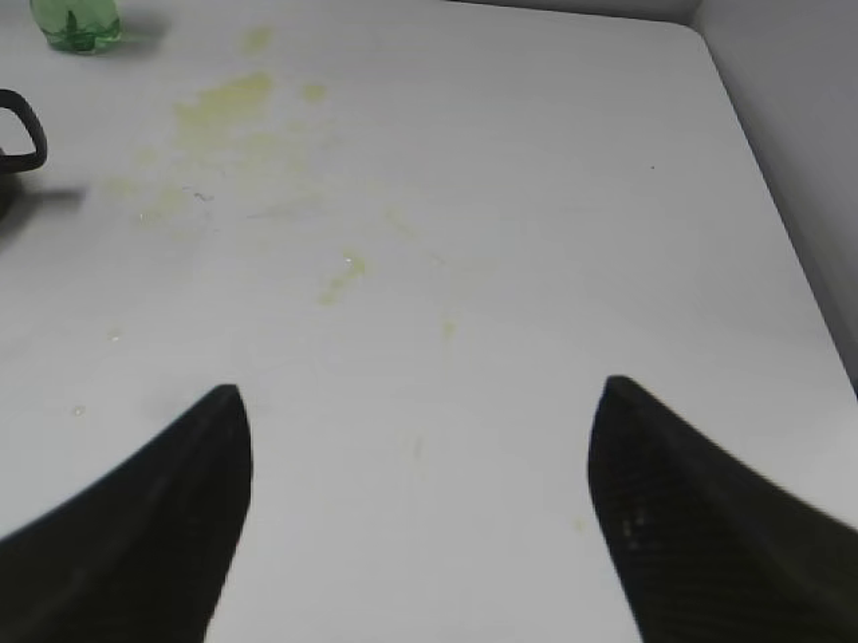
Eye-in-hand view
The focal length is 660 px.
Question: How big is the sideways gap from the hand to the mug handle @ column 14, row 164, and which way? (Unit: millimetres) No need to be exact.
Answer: Left: 238mm

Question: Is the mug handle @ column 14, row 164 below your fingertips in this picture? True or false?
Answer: False

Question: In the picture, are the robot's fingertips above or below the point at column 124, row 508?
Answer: Above

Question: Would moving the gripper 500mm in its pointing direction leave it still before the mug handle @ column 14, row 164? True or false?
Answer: False

